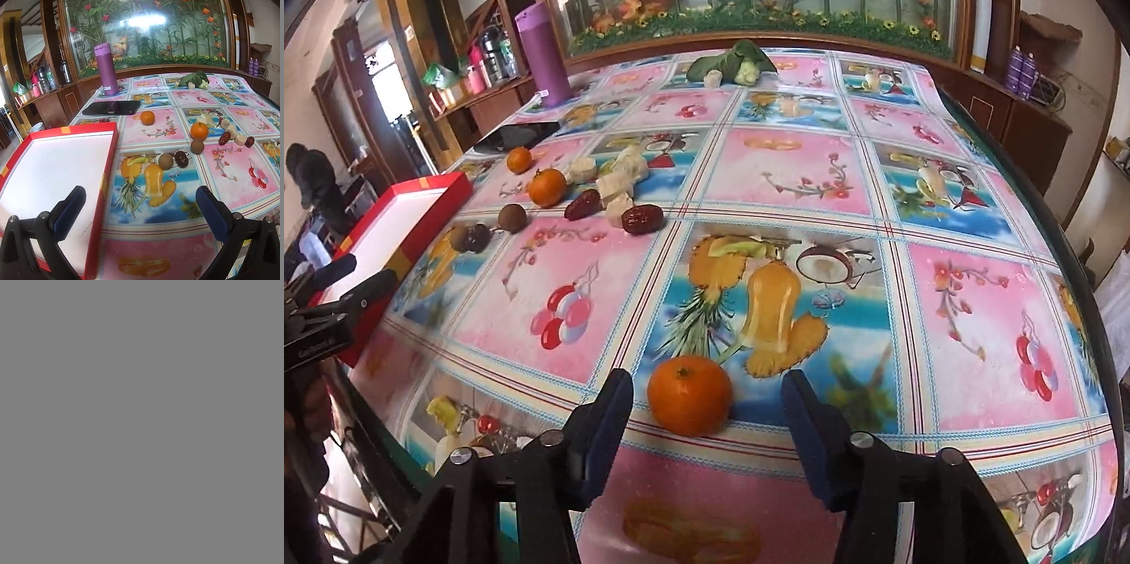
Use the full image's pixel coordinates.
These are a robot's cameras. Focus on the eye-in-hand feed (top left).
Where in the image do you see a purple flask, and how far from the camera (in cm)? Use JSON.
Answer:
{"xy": [106, 71], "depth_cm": 44.8}

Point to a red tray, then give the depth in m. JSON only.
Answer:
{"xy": [108, 164], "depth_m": 0.183}

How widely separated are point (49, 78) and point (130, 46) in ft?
3.515

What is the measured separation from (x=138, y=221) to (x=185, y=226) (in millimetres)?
55

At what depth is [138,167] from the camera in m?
0.202

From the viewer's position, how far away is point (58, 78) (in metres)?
1.212

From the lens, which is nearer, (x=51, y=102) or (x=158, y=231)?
(x=158, y=231)

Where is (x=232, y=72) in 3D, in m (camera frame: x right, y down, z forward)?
(1.012, -0.770, 1.063)

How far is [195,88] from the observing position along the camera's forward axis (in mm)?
467

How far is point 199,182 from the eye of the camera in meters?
0.163

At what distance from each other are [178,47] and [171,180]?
1.438 meters

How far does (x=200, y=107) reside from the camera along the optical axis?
0.330m

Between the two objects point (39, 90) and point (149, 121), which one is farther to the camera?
point (39, 90)

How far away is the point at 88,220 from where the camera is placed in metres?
0.135

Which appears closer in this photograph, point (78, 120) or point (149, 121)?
point (149, 121)

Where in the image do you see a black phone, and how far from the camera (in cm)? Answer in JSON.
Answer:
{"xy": [111, 108], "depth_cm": 36.7}

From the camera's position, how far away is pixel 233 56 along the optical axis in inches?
38.65

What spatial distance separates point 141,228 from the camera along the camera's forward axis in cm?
12.6

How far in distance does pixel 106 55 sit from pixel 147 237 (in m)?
0.532

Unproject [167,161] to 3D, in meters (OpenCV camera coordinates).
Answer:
(0.038, 0.030, 0.183)
